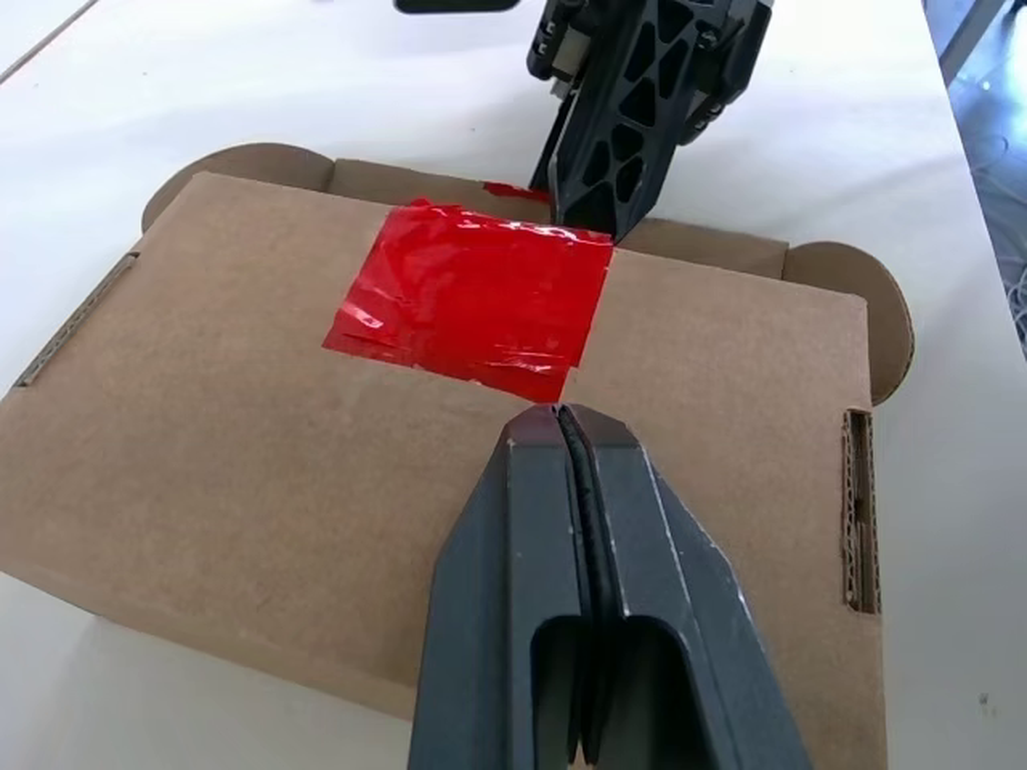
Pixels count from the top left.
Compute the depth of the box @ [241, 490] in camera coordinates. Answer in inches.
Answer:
3.9 inches.
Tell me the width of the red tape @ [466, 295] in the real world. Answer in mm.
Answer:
45 millimeters.
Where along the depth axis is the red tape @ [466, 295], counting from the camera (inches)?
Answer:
4.7 inches.
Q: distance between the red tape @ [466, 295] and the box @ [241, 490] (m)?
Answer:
0.052 meters.
